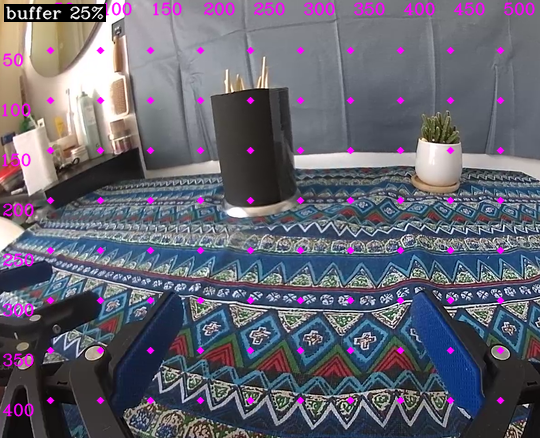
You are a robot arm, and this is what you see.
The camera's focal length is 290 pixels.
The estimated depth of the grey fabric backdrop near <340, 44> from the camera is 51.6 cm.
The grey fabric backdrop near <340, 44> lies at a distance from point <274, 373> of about 61.0 cm.
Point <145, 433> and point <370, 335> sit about 15.6 cm from each other.
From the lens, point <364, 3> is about 45.8 cm away.
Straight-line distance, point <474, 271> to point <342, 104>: 47.5 cm.
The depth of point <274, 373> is 15.6 cm.
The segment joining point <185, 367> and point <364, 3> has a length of 68.3 cm.
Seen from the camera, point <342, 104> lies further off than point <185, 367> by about 40.9 cm.
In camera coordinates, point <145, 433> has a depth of 11.6 cm.
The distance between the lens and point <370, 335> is 17.1 cm.
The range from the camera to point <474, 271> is 20.6 cm.
